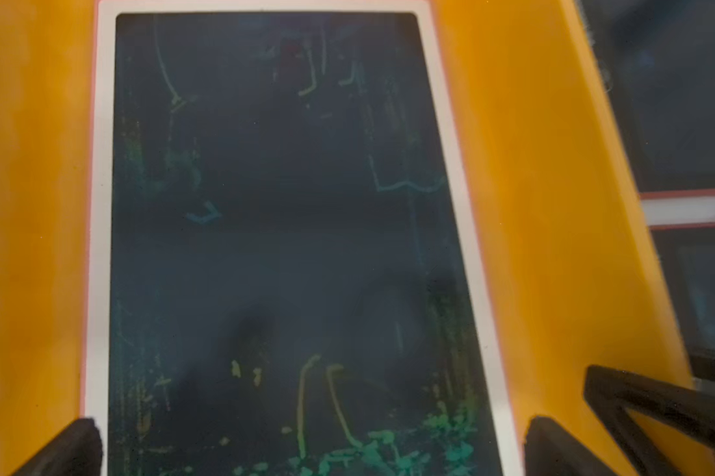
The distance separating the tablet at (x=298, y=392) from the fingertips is 3.9 in.
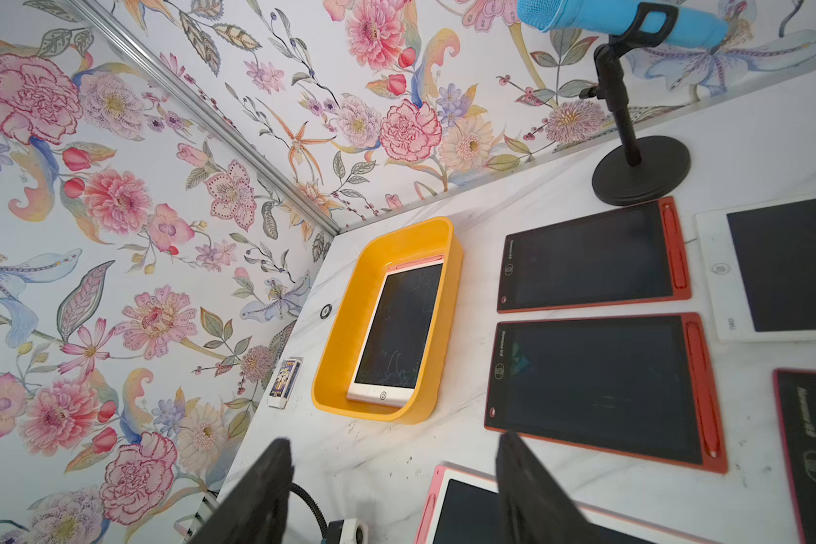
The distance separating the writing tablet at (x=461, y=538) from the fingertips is 14.6 in.
